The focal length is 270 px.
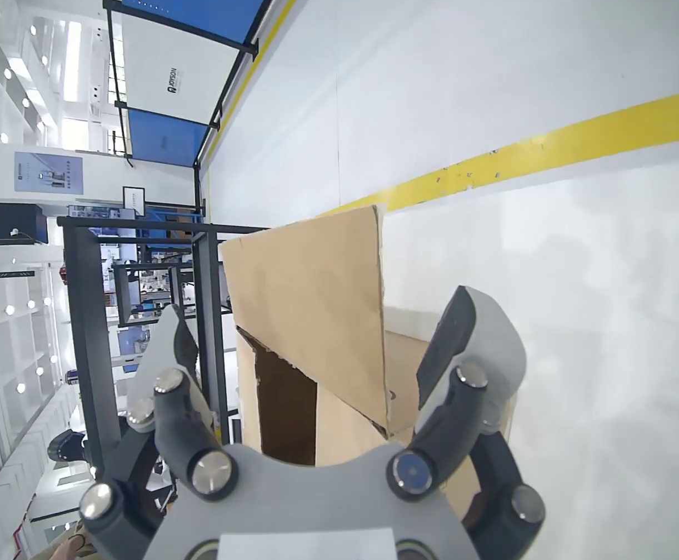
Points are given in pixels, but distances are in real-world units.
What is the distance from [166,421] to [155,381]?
0.01 metres

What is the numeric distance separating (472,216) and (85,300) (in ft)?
2.83

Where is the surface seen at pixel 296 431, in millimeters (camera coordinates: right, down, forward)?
(-68, 232, 413)

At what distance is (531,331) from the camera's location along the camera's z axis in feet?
0.75

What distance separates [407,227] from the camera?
0.33 metres

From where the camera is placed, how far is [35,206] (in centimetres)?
250.0

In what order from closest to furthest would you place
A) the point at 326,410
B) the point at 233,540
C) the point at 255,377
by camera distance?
1. the point at 233,540
2. the point at 326,410
3. the point at 255,377

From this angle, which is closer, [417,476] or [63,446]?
[417,476]

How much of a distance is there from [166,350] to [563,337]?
0.866 feet

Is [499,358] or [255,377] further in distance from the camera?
[255,377]

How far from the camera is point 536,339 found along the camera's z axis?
0.743 ft

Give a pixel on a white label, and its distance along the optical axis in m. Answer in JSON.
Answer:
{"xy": [305, 550], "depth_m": 0.044}

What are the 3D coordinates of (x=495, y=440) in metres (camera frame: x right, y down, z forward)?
(0.045, 0.047, 0.079)

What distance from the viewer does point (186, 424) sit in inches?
2.56

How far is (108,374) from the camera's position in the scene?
0.79m

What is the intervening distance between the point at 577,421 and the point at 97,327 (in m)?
1.03

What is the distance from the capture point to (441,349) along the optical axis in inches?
3.51

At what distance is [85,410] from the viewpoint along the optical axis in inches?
23.11
